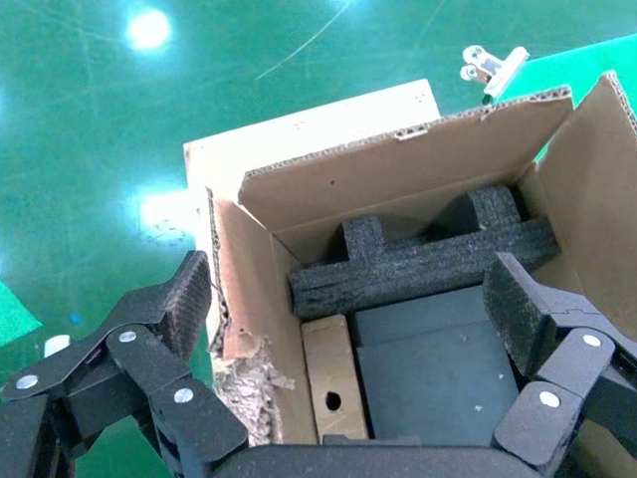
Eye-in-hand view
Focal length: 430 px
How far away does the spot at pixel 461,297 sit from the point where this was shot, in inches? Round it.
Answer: Roughly 18 inches from the viewpoint.
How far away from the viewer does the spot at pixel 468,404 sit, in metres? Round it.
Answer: About 0.45 metres from the camera.
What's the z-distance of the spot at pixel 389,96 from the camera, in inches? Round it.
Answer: The spot at pixel 389,96 sits about 19 inches away.
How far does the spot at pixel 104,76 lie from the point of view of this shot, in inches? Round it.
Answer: I'd estimate 21 inches.
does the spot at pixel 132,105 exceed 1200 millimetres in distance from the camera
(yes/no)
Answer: no
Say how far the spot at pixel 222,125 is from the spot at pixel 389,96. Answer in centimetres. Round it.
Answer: 19 centimetres
